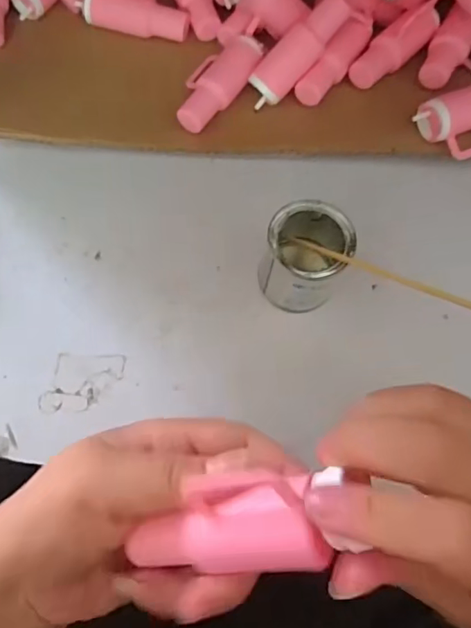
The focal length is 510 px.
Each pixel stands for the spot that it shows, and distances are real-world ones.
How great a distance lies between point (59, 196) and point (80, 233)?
3.3 centimetres

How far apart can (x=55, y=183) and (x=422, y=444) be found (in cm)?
31.1

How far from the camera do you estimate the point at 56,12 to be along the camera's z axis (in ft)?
1.32

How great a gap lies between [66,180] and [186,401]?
186mm

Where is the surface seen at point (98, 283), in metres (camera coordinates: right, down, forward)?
(-0.096, -0.021, 0.353)

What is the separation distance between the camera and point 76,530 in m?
0.19

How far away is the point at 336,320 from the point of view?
0.36m

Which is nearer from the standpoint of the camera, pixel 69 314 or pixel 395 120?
pixel 69 314

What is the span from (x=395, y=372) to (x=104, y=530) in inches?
9.03

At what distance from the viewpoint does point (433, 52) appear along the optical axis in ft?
1.27

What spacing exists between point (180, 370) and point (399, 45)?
0.29 meters

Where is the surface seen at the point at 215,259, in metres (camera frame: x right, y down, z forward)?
(-0.014, -0.038, 0.360)

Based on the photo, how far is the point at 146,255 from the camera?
1.183 feet

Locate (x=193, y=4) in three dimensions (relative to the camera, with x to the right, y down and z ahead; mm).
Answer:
(-33, -247, 395)

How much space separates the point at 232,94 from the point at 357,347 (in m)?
0.21

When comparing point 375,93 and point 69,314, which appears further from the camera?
point 375,93

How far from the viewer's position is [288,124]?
38.3cm

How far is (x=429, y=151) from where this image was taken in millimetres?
378

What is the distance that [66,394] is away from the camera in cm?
32.4

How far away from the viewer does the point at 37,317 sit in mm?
342
